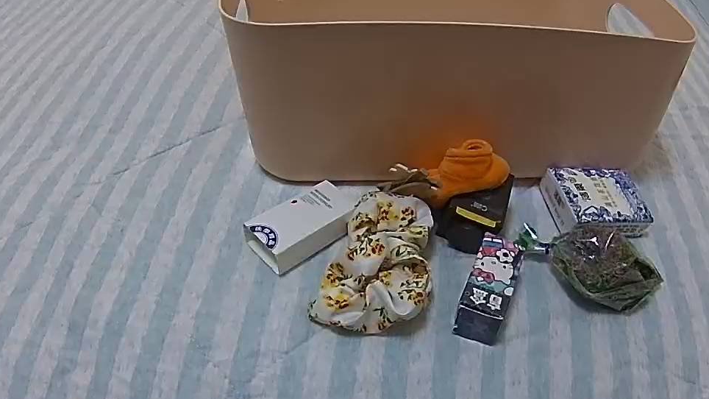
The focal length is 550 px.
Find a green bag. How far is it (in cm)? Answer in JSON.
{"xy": [604, 268], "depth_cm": 26.6}
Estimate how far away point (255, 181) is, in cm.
34.5
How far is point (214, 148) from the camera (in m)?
0.366
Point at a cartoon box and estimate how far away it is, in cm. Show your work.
Location: (490, 285)
Edges: (466, 282), (512, 297)
Size in the image = √((512 - 466)² + (297 - 282)²) = 48 px
Actual size ≈ 2.4 cm
Distance from the camera = focal length · actual size / size in the image = 550 · 2.4 / 48 = 27.5 cm
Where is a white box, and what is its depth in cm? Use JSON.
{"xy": [295, 234], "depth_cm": 29.3}
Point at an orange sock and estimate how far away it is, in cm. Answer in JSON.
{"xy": [472, 168], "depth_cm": 28.1}
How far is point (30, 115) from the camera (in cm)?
40.1
